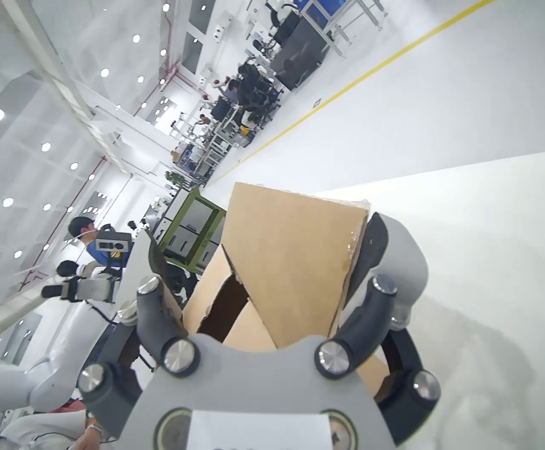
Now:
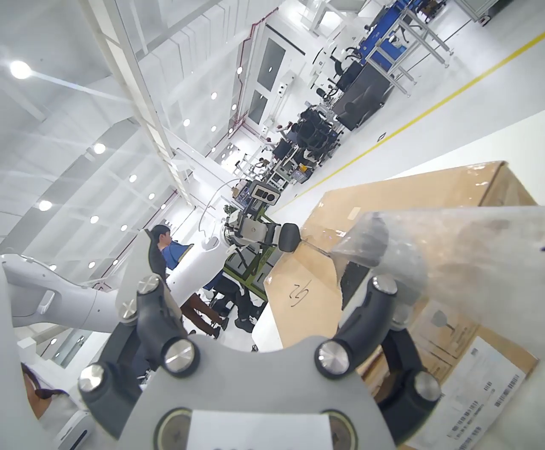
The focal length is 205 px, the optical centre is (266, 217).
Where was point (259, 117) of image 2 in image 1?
[195, 66]
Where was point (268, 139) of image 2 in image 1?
[205, 95]
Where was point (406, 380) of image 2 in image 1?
on the gripper
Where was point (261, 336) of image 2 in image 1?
hidden
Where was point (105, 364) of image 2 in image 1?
on the gripper
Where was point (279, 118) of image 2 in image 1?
[218, 67]
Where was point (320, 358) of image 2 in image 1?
on the gripper
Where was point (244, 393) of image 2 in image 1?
on the gripper
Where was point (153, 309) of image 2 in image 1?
on the gripper
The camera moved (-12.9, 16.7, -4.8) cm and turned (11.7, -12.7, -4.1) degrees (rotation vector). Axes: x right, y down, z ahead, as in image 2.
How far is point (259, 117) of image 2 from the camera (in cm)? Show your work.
Same point in image 1: (195, 66)
Lens distortion: too large to triangulate
Depth by eye ≈ 601.4 cm
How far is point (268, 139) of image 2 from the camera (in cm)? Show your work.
Same point in image 1: (205, 95)
Lens distortion: small
Corrected for the turn = (205, 95) rotated by (-11.7, 12.7, 4.1) degrees = (262, 147)
Shift in y = 147 - 139 = 8 px, too small to triangulate
Depth by eye ≈ 580.0 cm
